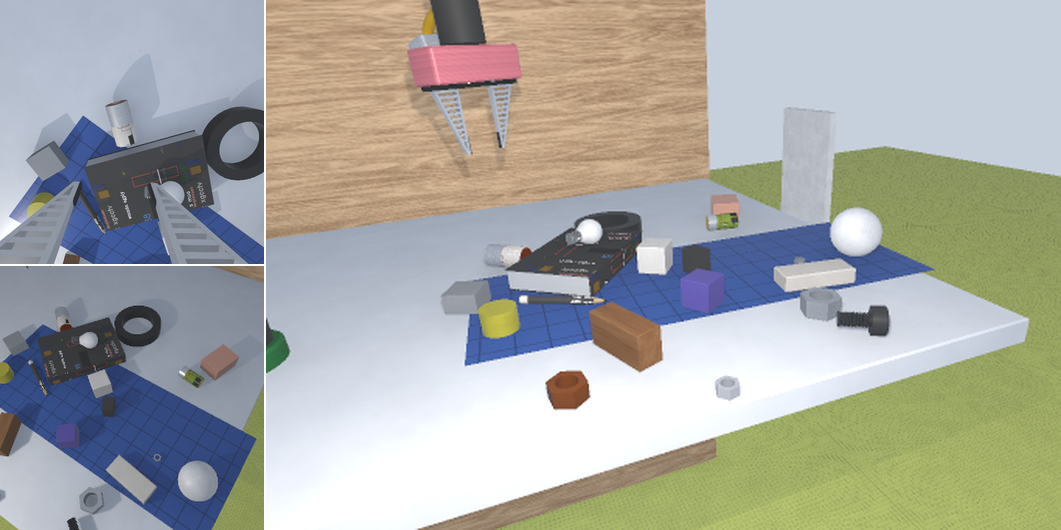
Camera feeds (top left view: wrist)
1. How far is the block seen at (48, 160) located from the battery seen at (121, 123)? Reply in plain English.
The vector from the block seen at (48, 160) to the battery seen at (121, 123) has a length of 12.3 cm.
2. i need the depth for the pen seen at (92, 212)
Reply in plain English.
The photo places the pen seen at (92, 212) at a depth of 32.2 cm.
3. Tell me how far into the scene the bulb seen at (170, 189) sits, measured from the camera. Reply in plain English.
In this image, the depth of the bulb seen at (170, 189) is roughly 26.7 cm.
4. I need to know if the book seen at (145, 166) is closer than 60 cm to the camera. Write 1 for yes and 0 for no.
1
5. What is the depth value of the block seen at (48, 160)? Reply in plain English.
From the viewpoint of this photo, the block seen at (48, 160) is 27.3 cm away.
6. The spot at pixel (256, 257) or the cylinder seen at (38, 202): which one is farther away from the camera? Reply in plain English.
Of the spot at pixel (256, 257) and the cylinder seen at (38, 202), the one with the larger depth is the spot at pixel (256, 257).
7. Tell me the distance between the camera and the battery seen at (121, 123). Reply in plain English.
The battery seen at (121, 123) lies at roughly 25.9 cm from the camera.
8. Please tell me the depth of the spot at pixel (166, 109) as seen from the camera. Reply in plain English.
The range from the camera to the spot at pixel (166, 109) is 29.3 cm.
